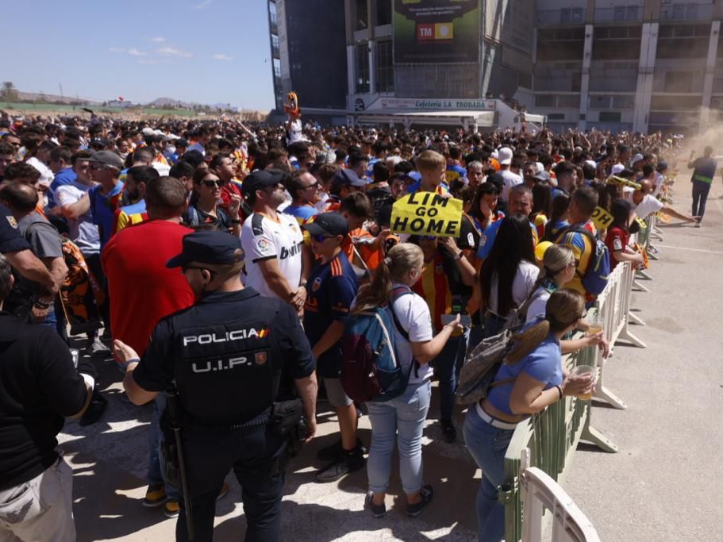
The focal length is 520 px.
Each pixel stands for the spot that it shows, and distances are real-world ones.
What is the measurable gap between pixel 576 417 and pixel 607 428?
0.81m

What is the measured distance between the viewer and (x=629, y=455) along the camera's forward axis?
4.10 meters

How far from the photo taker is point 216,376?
232cm

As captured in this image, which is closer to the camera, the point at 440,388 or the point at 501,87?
the point at 440,388

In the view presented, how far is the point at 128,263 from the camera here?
3130mm

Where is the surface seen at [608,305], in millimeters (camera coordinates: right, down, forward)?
(2399, 339, 4984)

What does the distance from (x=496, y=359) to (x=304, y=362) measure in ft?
3.33

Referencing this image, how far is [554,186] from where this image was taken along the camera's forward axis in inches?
254

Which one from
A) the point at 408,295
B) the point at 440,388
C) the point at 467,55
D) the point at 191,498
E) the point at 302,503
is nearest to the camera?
the point at 191,498

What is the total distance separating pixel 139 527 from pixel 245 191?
7.84 feet

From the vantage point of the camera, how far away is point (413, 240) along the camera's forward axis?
3.99 metres

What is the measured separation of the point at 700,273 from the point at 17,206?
9.99 metres

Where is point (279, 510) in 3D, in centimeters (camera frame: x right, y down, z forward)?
(-42, 124, 269)

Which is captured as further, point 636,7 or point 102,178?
point 636,7

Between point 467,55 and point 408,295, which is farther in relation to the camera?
point 467,55

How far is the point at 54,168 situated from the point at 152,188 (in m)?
5.48

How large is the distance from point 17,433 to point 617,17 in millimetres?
55599

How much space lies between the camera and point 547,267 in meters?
3.28

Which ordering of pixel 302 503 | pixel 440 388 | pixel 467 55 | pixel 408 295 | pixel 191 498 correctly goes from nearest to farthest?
1. pixel 191 498
2. pixel 408 295
3. pixel 302 503
4. pixel 440 388
5. pixel 467 55

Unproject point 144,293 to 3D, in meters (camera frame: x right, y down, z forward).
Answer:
(-1.31, 0.13, 3.17)

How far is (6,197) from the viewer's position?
13.2 feet

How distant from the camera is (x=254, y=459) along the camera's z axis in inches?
99.2

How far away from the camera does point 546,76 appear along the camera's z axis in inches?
2036
